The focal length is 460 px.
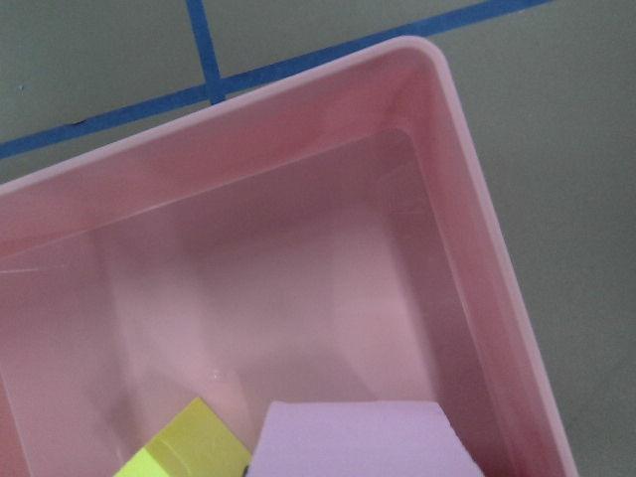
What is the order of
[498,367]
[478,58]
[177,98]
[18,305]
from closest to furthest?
1. [498,367]
2. [478,58]
3. [177,98]
4. [18,305]

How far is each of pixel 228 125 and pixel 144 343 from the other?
16.8cm

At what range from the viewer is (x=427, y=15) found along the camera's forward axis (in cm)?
26.0

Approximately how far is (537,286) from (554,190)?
0.054 m

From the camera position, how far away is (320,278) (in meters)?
0.270

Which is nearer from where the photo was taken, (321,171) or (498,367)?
(498,367)

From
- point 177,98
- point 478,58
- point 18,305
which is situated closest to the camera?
point 478,58

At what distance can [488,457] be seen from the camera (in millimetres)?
260

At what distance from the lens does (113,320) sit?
0.958 ft

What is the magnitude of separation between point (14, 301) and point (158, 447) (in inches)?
5.94

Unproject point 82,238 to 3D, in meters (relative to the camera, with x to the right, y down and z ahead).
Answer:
(-0.150, 0.001, 0.293)

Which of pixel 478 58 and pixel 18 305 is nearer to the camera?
pixel 478 58

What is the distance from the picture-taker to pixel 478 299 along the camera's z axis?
229 millimetres

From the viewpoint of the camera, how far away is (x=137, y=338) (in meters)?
0.290

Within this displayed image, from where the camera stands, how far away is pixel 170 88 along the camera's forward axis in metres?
0.282

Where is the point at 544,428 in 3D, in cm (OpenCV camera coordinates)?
(8.7, 7.4, 17.7)

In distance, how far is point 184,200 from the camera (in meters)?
0.281

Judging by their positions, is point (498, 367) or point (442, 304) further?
point (442, 304)

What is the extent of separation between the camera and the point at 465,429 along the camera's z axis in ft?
0.857

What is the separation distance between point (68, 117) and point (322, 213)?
0.176 m

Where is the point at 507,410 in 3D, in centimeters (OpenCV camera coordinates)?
(9.9, 9.1, 23.9)

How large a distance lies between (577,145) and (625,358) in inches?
4.72

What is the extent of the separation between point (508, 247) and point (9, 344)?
323mm
